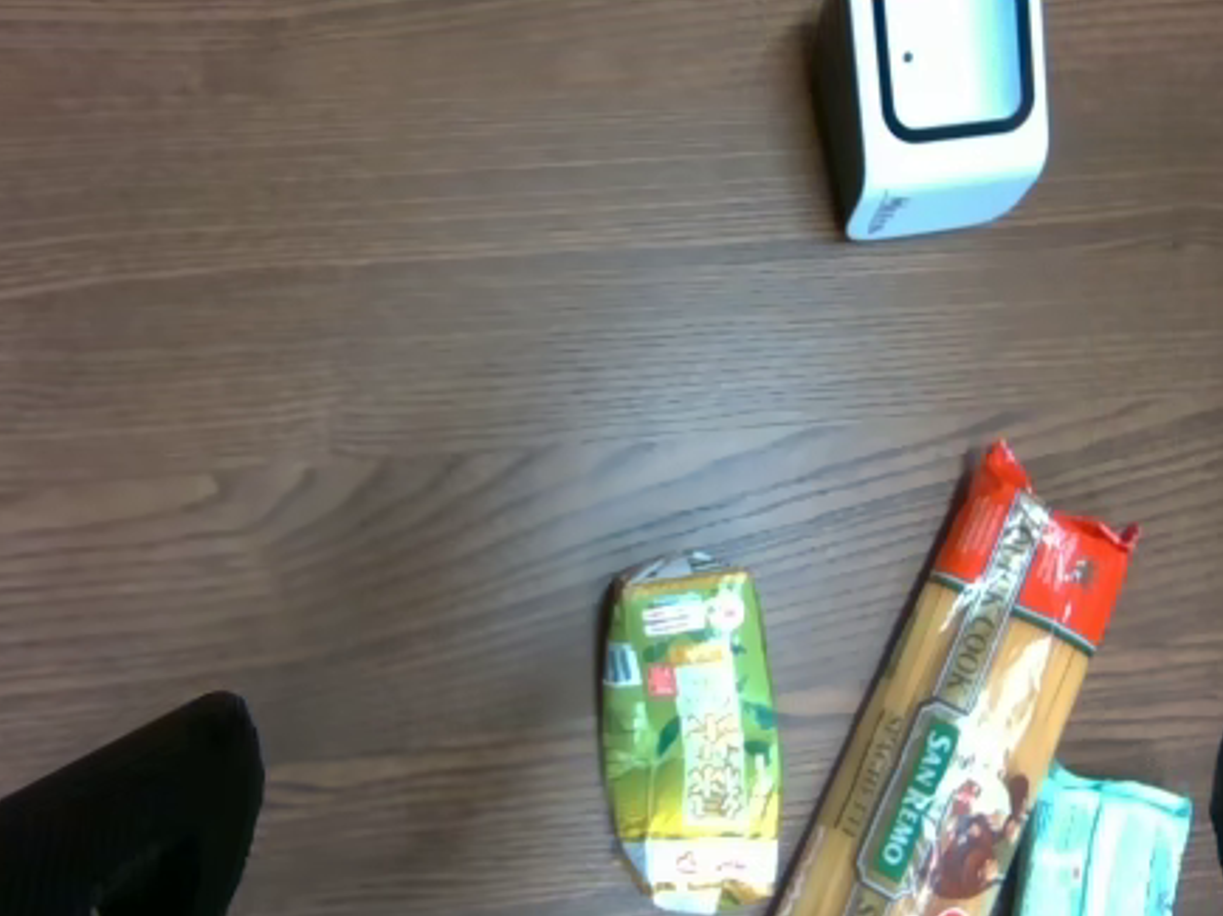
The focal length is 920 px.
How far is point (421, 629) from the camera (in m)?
0.394
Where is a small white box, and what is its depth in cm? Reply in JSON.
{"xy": [931, 52], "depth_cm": 39.1}
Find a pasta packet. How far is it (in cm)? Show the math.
Position in the image: (911, 841)
Edge pixels: (876, 680), (1050, 754)
Apparent size = √((1050 − 876)² + (754 − 680)²) = 189 px
Real size ≈ 8.0 cm
Depth = focal length × real size ÷ apparent size = 920 × 8.0 ÷ 189 = 38.9 cm
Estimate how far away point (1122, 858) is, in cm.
40.2
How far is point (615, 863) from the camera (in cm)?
39.3
